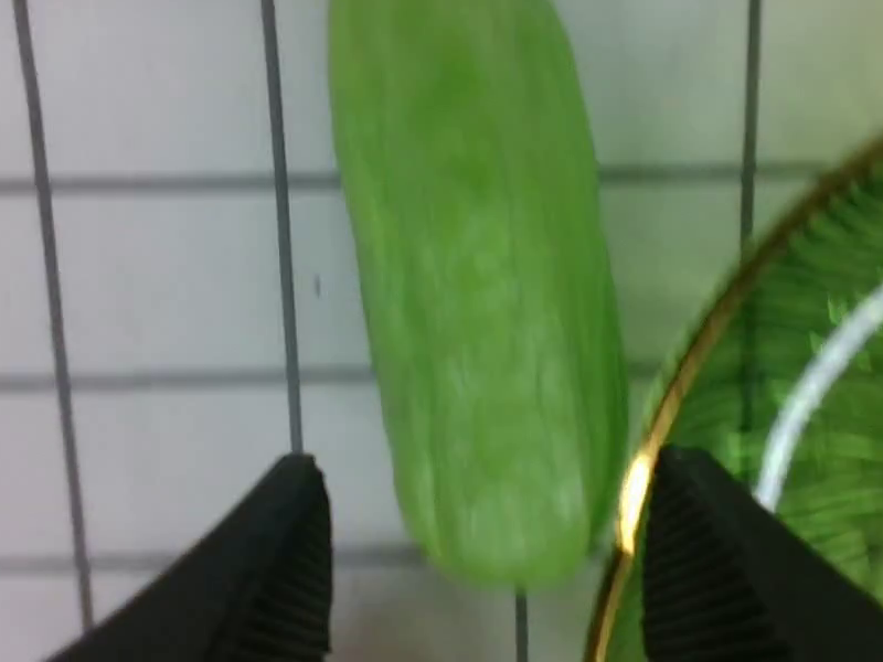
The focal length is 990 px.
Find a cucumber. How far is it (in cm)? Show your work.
Pixel: (466, 161)
Opposite edges: (356, 242), (598, 200)
Size in pixels = √((598 - 356)² + (242 - 200)²) = 246 px
True size ≈ 4.3 cm
Distance = focal length × true size / size in pixels = 990 × 4.3 / 246 = 17.3 cm
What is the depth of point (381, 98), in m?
0.165
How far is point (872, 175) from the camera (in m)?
0.168
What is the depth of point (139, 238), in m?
0.202
